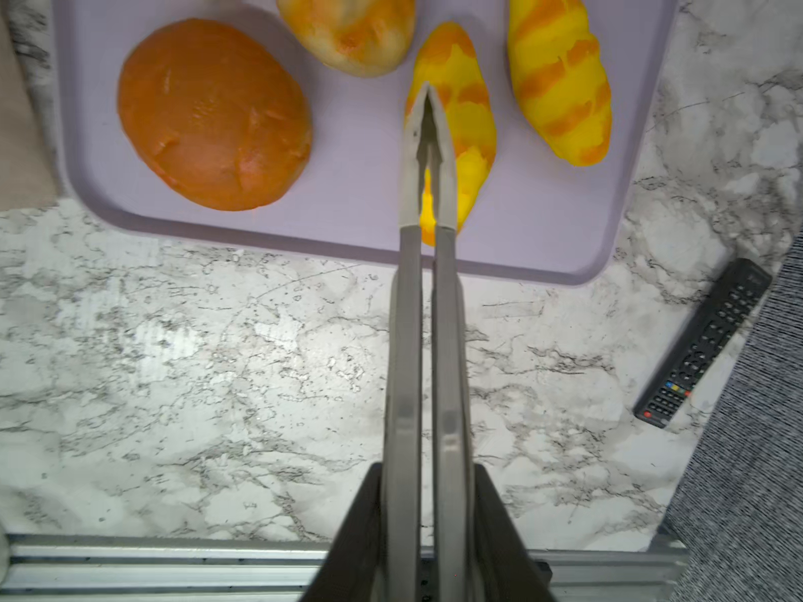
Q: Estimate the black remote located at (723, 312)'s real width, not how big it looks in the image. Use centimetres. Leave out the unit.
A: 4.0
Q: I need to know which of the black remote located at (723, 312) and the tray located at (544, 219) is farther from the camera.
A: black remote
